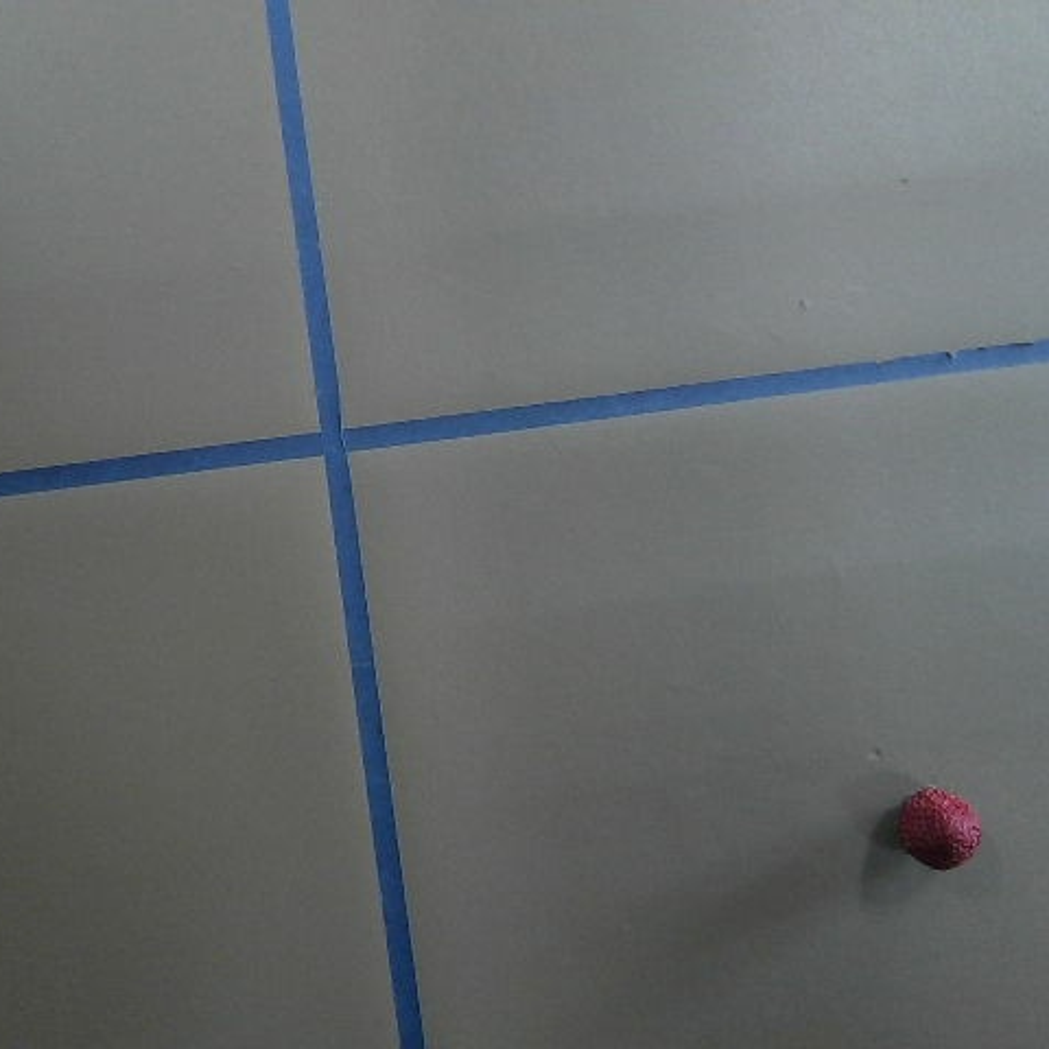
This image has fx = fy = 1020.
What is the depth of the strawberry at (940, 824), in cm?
40.0
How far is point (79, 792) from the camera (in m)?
0.408
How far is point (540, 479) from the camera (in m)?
0.424
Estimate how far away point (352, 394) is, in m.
0.423
